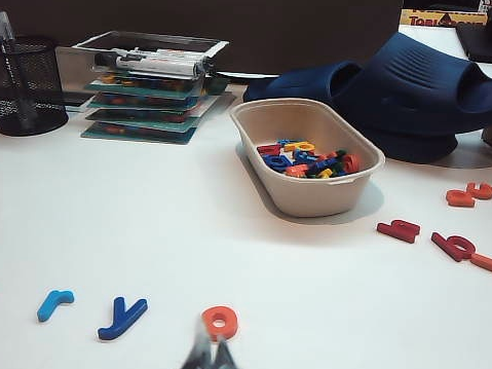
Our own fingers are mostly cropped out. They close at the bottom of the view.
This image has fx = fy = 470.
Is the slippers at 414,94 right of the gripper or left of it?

right

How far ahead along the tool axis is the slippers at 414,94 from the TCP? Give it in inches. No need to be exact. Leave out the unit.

16

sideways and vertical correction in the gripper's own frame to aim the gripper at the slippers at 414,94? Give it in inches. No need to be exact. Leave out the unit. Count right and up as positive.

(7, -4)

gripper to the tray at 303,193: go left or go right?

right

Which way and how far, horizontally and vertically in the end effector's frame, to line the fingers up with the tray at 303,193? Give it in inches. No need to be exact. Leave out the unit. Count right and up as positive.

(2, -5)

